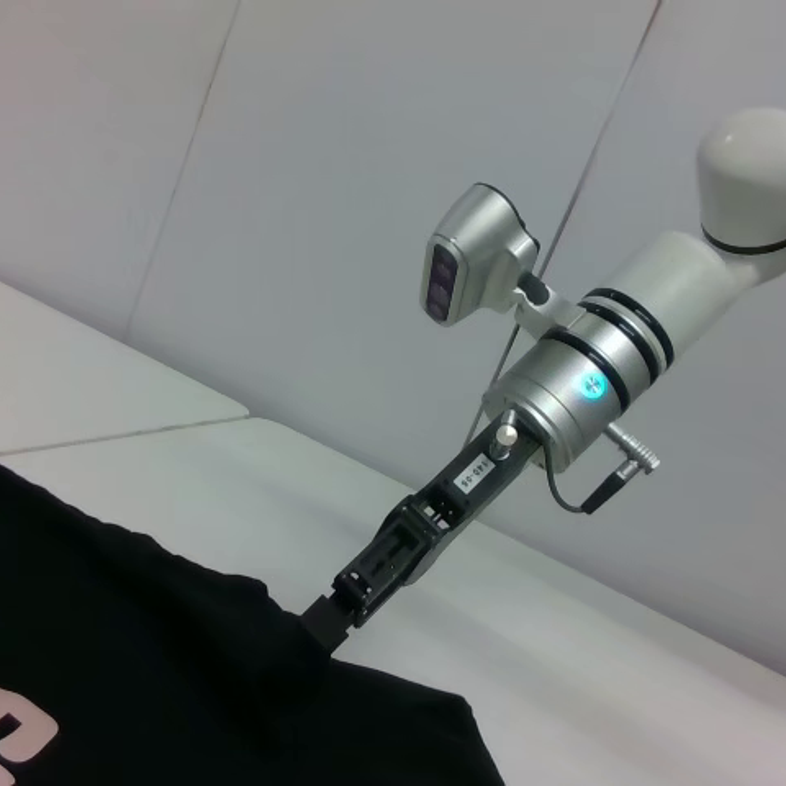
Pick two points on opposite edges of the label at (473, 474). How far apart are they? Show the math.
Physical span ≈ 2.0 cm
Edge pixels: (459, 489), (488, 460)
Span in pixels = √((488 - 459)² + (489 - 460)²) = 41 px
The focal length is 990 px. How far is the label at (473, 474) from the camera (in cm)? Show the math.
Depth = focal length × physical span / span in pixels = 990 × 2.0 / 41 = 48.3 cm
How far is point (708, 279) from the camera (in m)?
0.51
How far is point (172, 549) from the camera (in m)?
0.58
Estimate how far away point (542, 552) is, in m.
0.84
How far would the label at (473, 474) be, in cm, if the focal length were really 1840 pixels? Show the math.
Depth = focal length × physical span / span in pixels = 1840 × 2.0 / 41 = 89.8 cm
